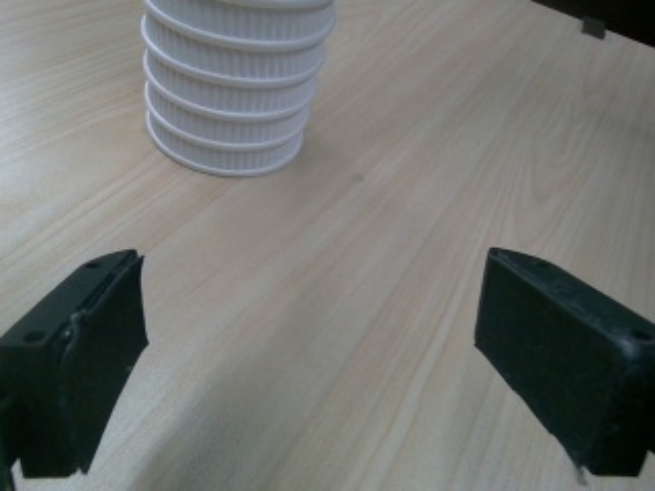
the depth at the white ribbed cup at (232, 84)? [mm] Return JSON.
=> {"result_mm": 168}
